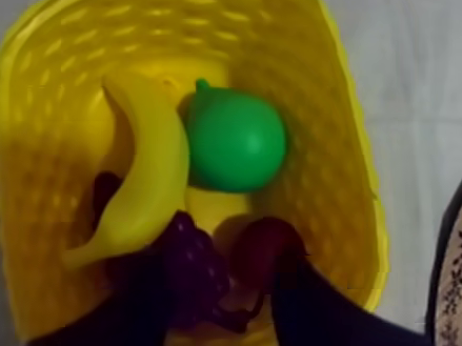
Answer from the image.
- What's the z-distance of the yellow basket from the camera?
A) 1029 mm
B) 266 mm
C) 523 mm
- B
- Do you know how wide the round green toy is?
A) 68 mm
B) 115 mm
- A
